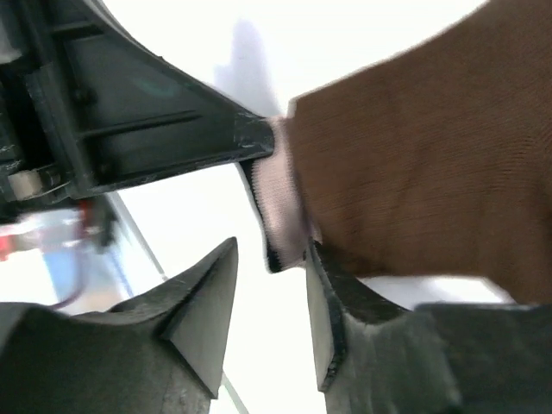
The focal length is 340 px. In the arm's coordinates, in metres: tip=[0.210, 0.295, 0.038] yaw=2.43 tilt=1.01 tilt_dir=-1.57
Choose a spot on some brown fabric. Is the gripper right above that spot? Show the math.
Brown fabric: at (423, 153)
Going straight down, the gripper lands at: (284, 243)
Offset right in the picture ≈ 0.054 m
Offset up in the picture ≈ 0.041 m
Picture right, in the arm's axes = (cos(yaw), sin(yaw)) = (cos(2.43), sin(2.43)) = (-0.757, 0.653)
Picture up, in the arm's axes = (-sin(yaw), cos(yaw)) = (-0.653, -0.757)
Move = offset right × picture right + offset up × picture up = 0.054 × (-0.757, 0.653) + 0.041 × (-0.653, -0.757) = (-0.068, 0.004) m
Goal = tip + move = (0.210, 0.295) + (-0.068, 0.004) = (0.142, 0.299) m
Length of the move = √((-0.068)² + 0.004²) = 0.068 m
Lined up (within 0.02 m)? 0.068 ≥ 0.02, so no
